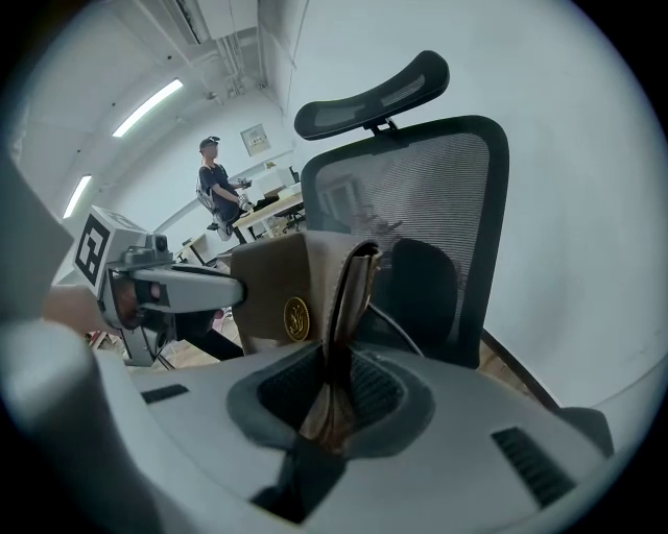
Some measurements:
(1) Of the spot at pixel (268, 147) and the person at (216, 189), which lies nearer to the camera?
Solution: The person at (216, 189).
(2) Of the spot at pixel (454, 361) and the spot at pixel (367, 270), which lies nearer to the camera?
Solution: The spot at pixel (367, 270).
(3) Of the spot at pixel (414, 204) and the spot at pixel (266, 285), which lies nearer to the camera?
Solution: The spot at pixel (266, 285).
